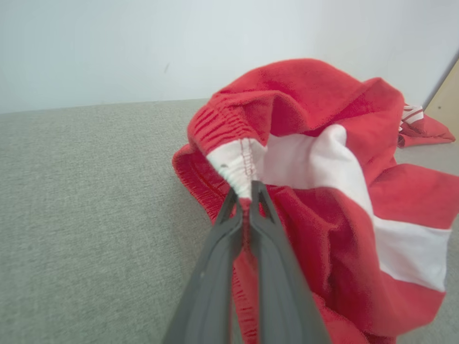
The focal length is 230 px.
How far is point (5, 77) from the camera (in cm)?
34.0
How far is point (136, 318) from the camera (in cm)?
12.1
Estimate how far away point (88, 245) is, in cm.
14.2
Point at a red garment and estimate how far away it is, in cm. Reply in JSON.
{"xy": [294, 129], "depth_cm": 12.8}
